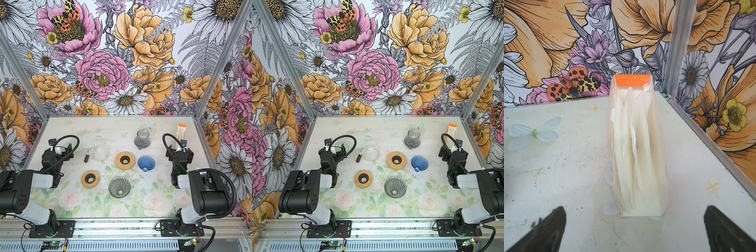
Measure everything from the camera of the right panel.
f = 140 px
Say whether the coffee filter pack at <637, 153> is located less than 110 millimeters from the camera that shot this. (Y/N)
N.
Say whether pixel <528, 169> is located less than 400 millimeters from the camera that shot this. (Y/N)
Y.
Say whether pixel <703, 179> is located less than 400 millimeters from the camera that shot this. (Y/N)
Y.
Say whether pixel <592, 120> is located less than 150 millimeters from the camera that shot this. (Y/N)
N.
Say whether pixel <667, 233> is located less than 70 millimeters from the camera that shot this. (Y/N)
N.
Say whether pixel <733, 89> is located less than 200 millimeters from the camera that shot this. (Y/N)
N.
